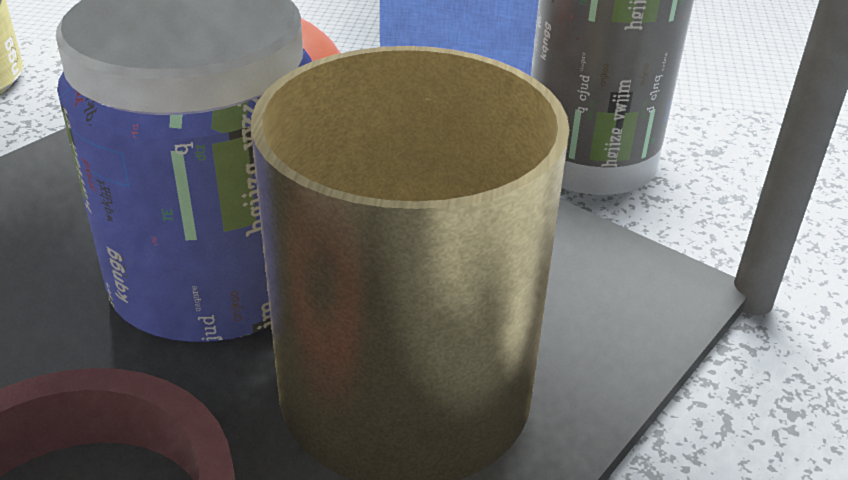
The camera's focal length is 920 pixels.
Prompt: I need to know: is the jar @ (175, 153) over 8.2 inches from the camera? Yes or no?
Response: yes

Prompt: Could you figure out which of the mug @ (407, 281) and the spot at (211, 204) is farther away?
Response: spot at (211, 204)

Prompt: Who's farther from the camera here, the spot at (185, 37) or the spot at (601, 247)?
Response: spot at (601, 247)

